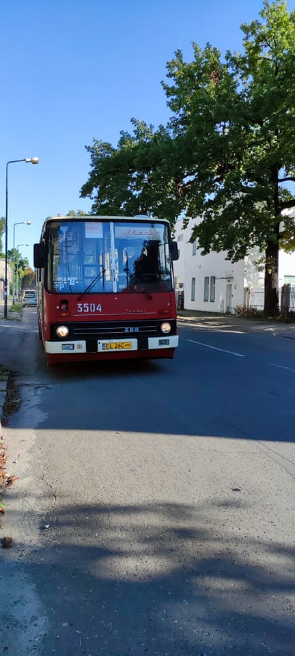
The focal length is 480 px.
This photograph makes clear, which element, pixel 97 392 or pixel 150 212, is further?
pixel 150 212

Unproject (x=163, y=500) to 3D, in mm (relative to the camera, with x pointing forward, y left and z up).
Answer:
(3770, -128, -1363)

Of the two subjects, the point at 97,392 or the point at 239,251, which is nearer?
the point at 97,392

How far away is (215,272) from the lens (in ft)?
129

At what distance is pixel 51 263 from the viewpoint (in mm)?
8367

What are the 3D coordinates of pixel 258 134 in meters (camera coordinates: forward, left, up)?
(21.56, -5.01, 8.72)

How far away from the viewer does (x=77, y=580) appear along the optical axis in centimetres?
276

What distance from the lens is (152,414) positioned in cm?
627

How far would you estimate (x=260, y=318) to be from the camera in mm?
28344

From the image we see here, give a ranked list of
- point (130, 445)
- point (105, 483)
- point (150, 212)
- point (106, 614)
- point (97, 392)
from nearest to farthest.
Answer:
point (106, 614) < point (105, 483) < point (130, 445) < point (97, 392) < point (150, 212)

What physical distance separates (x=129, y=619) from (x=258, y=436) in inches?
126

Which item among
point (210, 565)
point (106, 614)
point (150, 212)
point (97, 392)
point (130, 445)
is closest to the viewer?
point (106, 614)

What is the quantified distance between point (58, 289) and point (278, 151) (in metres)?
16.0

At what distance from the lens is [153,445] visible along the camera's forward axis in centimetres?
504

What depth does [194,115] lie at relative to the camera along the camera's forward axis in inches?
824

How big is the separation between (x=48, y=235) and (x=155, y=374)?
3.28m

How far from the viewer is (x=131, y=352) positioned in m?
8.84

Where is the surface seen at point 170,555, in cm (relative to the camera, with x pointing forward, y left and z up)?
(301, -14, -143)

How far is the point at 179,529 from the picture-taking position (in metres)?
3.32

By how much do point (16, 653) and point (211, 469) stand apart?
98.3 inches

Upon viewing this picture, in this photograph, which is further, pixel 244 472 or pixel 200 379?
pixel 200 379

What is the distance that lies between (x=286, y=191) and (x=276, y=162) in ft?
16.9

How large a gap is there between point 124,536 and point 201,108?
834 inches
